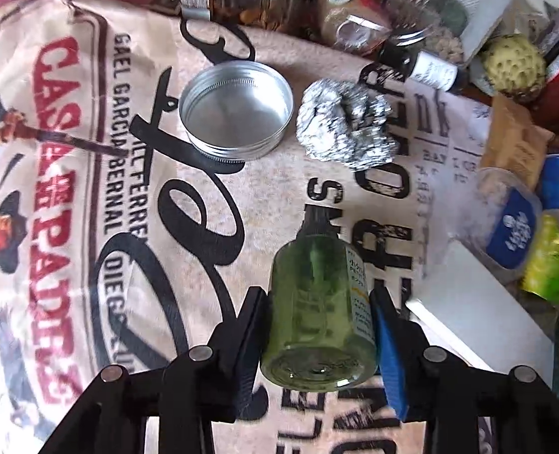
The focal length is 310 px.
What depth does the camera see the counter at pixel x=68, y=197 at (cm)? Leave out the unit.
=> 16.2
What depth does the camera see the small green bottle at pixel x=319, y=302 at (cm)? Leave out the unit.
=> 9.7
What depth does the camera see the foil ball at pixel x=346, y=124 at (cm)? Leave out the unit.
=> 15.5
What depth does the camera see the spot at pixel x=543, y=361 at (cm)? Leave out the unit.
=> 14.5
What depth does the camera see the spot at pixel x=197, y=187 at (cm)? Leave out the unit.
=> 17.2
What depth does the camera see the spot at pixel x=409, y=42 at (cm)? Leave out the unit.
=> 20.3
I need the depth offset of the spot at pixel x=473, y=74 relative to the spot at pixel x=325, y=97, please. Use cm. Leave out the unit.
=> 7.8
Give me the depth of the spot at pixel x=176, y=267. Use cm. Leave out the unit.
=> 15.7
